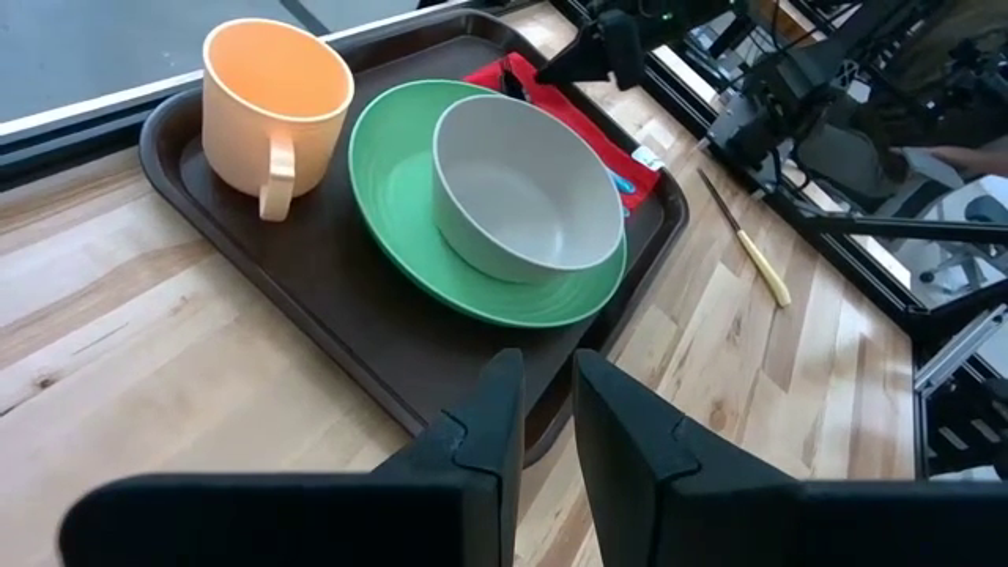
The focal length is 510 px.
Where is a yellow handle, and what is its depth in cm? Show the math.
Position in the image: (277, 189)
Edge pixels: (277, 136), (277, 221)
Span in pixels = 221 - 136 = 85 px
True span ≈ 5.5 cm
Depth = focal length × true span / span in pixels = 510 × 5.5 / 85 = 33.0 cm
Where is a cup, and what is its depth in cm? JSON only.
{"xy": [277, 79], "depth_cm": 34.8}
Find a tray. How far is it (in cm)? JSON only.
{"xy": [407, 347], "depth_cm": 35.9}
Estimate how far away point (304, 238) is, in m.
0.36
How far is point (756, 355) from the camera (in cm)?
54.8
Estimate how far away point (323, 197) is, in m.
0.39
